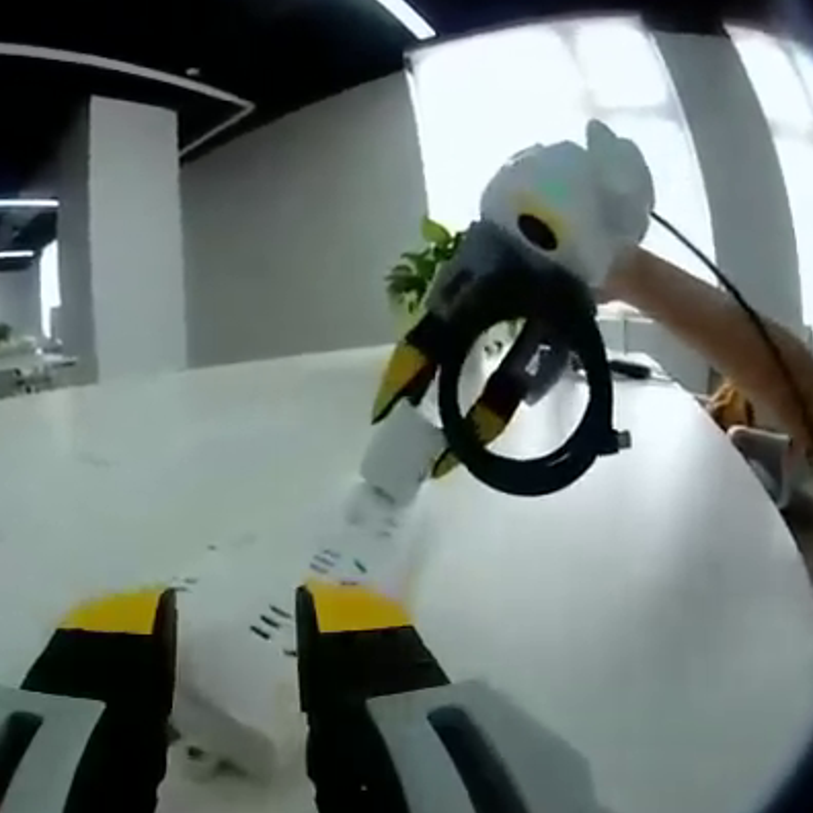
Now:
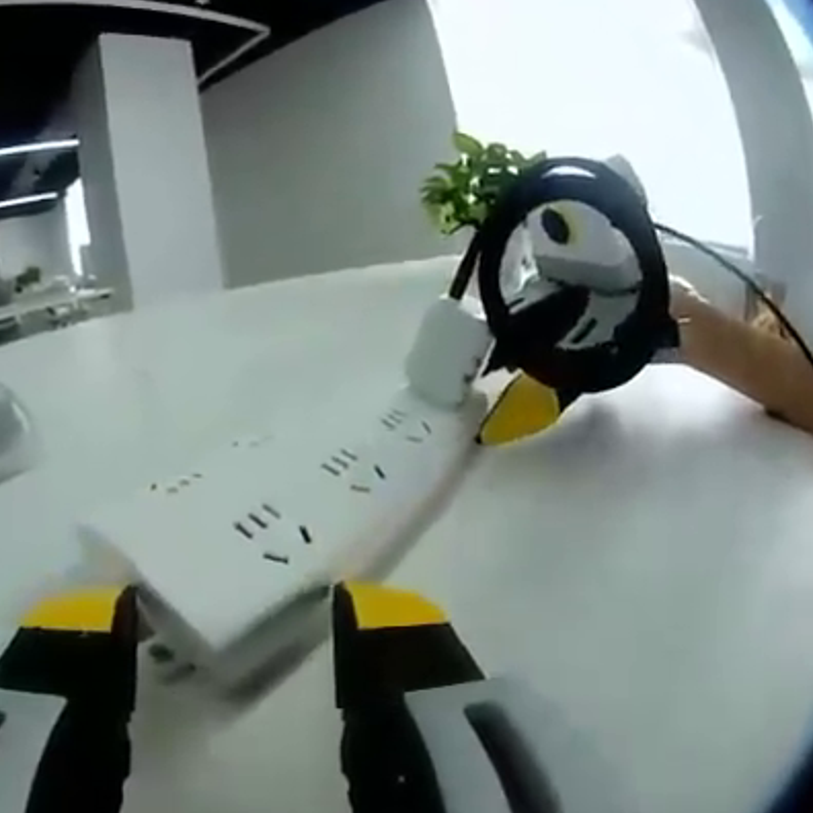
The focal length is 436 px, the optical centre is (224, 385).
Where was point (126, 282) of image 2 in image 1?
[92, 352]
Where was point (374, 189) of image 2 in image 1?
[343, 273]
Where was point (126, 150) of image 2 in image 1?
[103, 218]
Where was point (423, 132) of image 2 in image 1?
[395, 217]
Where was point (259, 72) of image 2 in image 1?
[240, 149]
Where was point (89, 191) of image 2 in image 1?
[64, 254]
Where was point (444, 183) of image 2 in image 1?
[409, 272]
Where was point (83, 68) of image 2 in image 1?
[70, 131]
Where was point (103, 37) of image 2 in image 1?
[94, 101]
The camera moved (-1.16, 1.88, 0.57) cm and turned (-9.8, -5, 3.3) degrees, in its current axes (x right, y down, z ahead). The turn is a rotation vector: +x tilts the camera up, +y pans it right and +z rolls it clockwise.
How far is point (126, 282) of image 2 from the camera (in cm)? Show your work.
In image 1: (92, 352)
Lens distortion: small
With the camera's turn undone = (92, 352) rotated by (9.8, 5, -3.3) degrees = (126, 284)
Shift in y = 284 − 282 = 2 px, too small to triangulate
Depth ≈ 257.9 cm
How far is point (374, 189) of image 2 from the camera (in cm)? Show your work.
In image 1: (343, 273)
Lens distortion: too large to triangulate
Depth ≈ 237.1 cm
